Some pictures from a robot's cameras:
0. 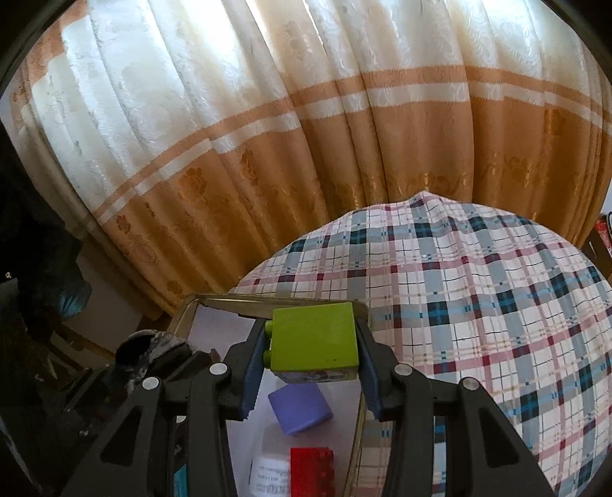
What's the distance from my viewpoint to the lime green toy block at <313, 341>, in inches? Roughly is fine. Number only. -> 4
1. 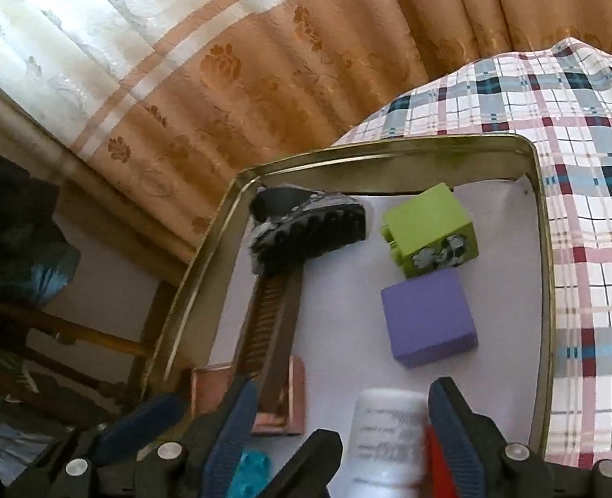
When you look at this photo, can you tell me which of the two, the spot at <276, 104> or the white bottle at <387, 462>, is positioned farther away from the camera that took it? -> spot at <276, 104>
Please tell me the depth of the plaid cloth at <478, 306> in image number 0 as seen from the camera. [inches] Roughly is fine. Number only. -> 7
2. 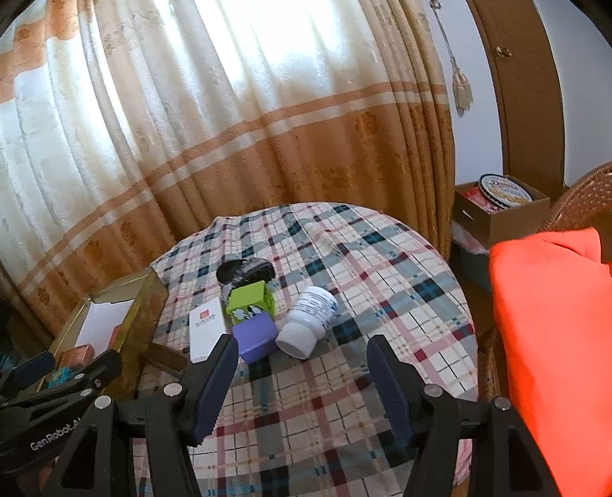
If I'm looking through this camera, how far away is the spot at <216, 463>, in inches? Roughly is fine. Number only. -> 5
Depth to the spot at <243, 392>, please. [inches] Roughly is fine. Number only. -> 7
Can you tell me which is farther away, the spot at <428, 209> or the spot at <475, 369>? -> spot at <428, 209>
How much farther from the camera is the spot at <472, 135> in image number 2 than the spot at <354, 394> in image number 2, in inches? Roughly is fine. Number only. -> 27
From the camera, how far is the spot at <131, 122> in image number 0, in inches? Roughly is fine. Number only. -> 14
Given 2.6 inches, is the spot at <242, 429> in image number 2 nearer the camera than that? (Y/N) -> N.
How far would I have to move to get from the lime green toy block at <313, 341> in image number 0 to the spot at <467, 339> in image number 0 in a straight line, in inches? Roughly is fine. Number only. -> 6
